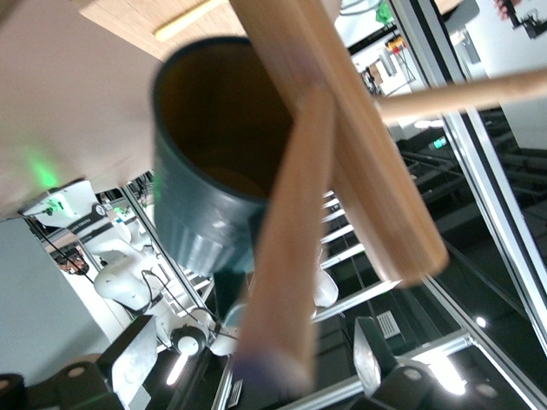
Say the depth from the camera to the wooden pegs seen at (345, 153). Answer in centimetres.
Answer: 9.9 centimetres
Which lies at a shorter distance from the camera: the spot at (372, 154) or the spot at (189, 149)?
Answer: The spot at (372, 154)
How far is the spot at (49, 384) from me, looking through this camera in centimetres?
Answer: 10.4 centimetres
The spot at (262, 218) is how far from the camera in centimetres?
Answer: 12.1 centimetres
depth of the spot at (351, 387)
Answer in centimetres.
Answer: 124.9 centimetres
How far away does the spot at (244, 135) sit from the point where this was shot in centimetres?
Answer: 16.4 centimetres
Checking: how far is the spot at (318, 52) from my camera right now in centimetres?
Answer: 9.4 centimetres
